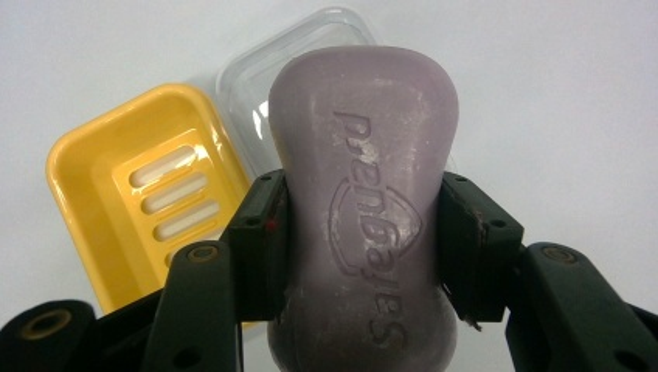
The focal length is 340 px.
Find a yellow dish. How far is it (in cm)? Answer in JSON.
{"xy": [149, 183], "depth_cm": 19.5}
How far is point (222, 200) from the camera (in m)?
0.191
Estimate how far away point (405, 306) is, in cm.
7.7
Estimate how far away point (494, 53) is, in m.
0.196
